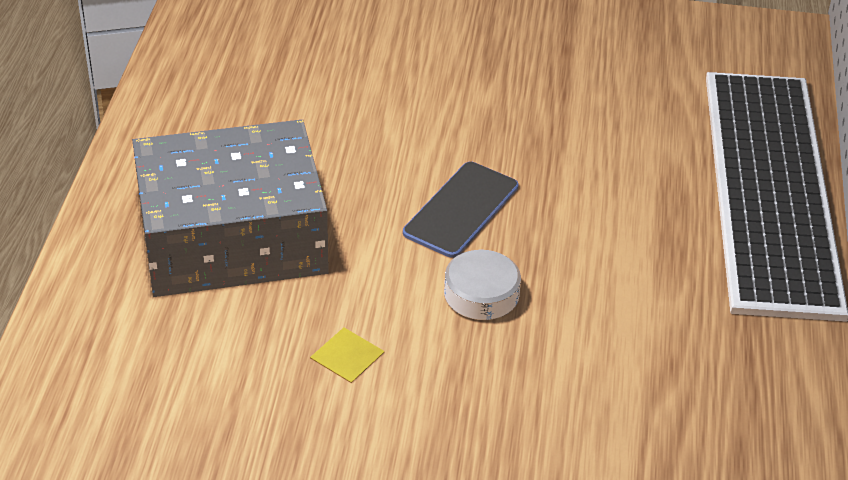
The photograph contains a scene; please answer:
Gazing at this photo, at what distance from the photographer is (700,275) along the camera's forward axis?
71.52 inches

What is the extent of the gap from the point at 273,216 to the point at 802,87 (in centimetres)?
75.9

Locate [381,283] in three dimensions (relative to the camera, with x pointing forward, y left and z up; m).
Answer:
(1.792, 0.048, -0.049)

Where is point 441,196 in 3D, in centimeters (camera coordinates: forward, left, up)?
(189.1, -2.1, 5.2)

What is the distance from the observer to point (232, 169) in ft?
5.83

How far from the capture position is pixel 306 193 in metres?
1.75

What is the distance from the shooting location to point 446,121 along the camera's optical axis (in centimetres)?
200.8

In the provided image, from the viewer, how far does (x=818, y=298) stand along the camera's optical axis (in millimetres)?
1771

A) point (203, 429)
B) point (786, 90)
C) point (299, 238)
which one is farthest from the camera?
point (786, 90)

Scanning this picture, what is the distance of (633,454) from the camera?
1622 millimetres

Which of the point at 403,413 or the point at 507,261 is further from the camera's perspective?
the point at 507,261

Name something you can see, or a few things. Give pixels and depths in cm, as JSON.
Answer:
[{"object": "tile", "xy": [347, 355], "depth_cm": 170.7}, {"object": "box", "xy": [231, 207], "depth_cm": 173.1}]

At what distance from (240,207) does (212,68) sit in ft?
1.31

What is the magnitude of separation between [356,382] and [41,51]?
208.8 centimetres

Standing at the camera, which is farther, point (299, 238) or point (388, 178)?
point (388, 178)

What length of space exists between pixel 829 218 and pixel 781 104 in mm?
215

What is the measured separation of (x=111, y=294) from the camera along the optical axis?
69.56 inches

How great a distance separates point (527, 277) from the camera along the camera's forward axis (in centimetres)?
180.6
